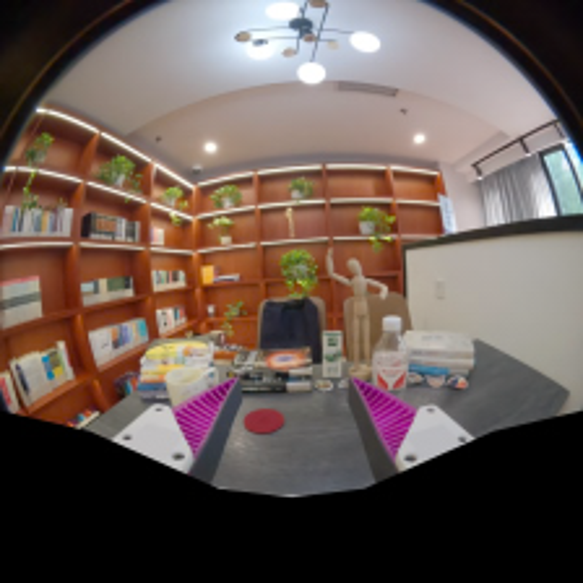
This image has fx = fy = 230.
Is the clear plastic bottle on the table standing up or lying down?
Standing upright
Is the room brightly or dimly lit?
Brightly lit
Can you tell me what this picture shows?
A fisheye view from a gripper over a dark grey table holding books, a bottle, a wooden mannequin and a red disc, with wooden bookshelves and green plants behind it.
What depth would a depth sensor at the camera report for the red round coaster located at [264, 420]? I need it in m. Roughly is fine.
Its depth is about 0.4 meters.
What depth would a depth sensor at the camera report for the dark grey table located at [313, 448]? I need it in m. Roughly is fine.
It's roughly 0.3 meters from the lens.
